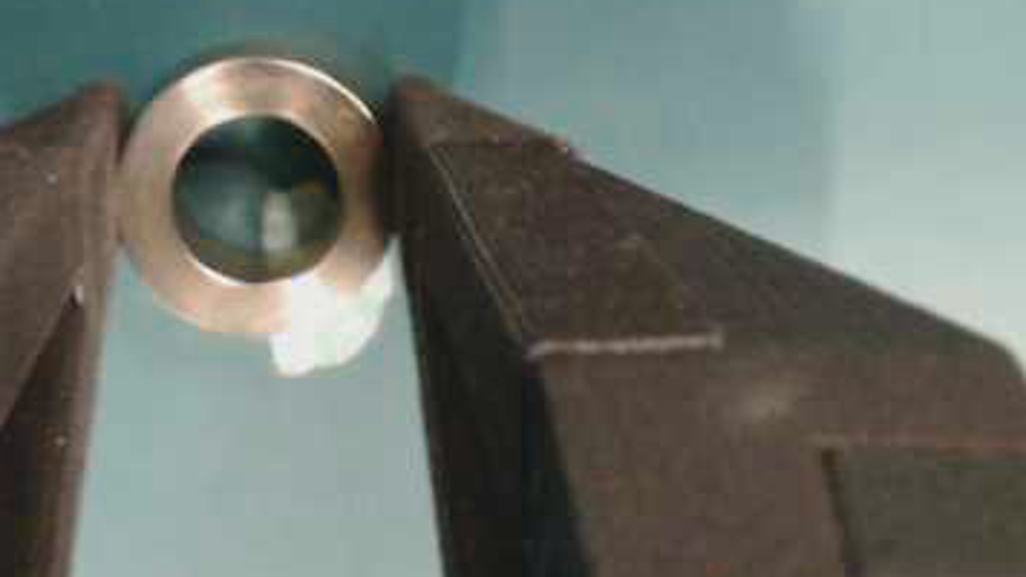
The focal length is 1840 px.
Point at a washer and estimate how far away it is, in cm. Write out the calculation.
Position in the image: (255, 188)
Opposite edges: (255, 53), (255, 333)
Size in the image = 333 − 53 = 280 px
Actual size ≈ 2.5 cm
Distance = focal length × actual size ÷ size in the image = 1840 × 2.5 ÷ 280 = 16.4 cm
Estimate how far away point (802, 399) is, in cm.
9.2
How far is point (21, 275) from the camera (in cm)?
12.3
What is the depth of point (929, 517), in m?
0.083
